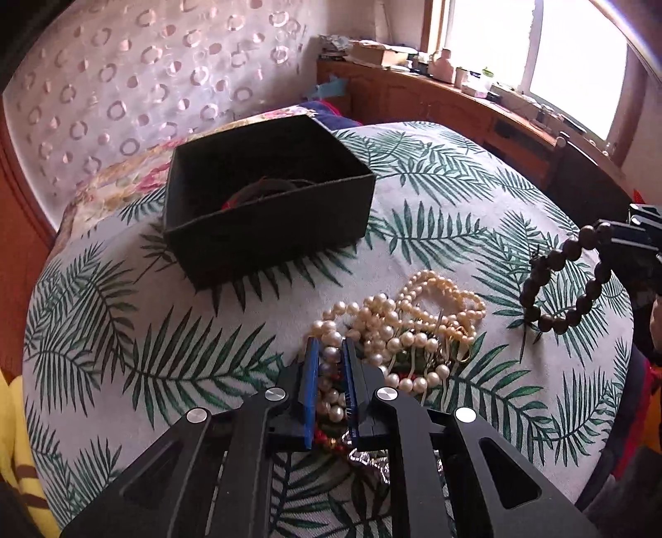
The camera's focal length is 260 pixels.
Where in the image do you see the open black box, and how far from the camera (in cm)?
(265, 236), 14.5 cm

Can you see a leaf-print cloth?
yes

The cluttered wooden cabinet at (413, 95): less than 50 cm from camera?
no

